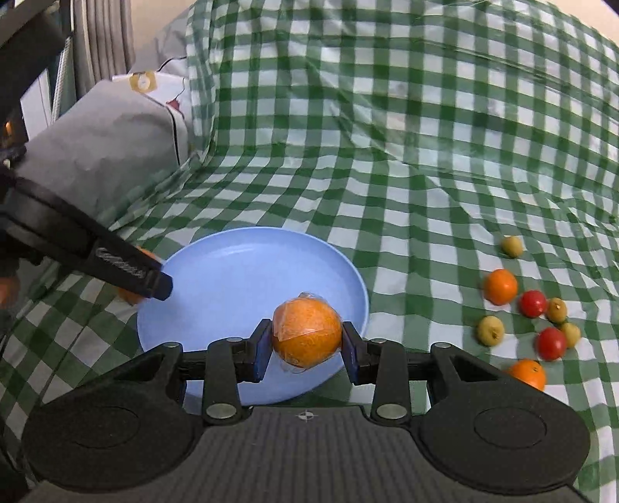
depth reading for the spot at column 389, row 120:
44.4 cm
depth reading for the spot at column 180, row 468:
3.7 cm
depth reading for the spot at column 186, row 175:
45.0 cm
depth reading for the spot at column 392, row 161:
43.1 cm
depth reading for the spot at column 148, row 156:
38.9 cm
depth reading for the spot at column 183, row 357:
8.5 cm
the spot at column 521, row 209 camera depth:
36.6 cm
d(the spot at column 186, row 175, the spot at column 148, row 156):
7.9 cm
